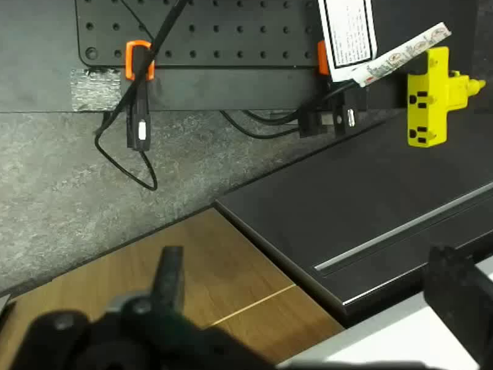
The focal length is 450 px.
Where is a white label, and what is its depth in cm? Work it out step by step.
Pixel: (349, 23)
Edge pixels: (324, 33), (373, 26)
Size in the image = √((373 − 324)² + (33 − 26)²) = 49 px
True size ≈ 5.3 cm
Distance from the camera = focal length × true size ÷ size in the image = 450 × 5.3 ÷ 49 = 48.7 cm
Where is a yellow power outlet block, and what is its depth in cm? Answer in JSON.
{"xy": [441, 89], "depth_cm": 49.6}
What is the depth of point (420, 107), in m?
0.505
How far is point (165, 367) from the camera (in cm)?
9.8
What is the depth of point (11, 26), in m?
0.437
